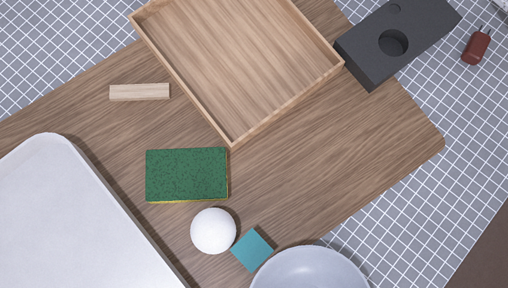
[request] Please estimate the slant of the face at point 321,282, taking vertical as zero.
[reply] 80°.
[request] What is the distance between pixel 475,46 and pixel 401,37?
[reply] 4 in.
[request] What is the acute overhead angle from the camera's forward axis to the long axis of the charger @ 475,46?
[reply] 27°.
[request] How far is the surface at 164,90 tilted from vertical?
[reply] 90°.
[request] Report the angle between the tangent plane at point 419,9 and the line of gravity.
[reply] 90°.
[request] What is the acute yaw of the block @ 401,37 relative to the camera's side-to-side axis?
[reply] 38°.
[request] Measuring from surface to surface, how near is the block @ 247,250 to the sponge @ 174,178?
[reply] 2 in.
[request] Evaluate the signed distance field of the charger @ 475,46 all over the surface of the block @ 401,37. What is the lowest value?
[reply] 1 in.
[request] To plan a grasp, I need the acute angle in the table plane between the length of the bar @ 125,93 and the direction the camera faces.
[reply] 85°.
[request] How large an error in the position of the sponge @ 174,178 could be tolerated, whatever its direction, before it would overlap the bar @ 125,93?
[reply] 3 in.
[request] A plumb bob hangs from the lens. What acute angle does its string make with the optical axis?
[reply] 14°.
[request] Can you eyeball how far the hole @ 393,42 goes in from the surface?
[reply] 1 in.
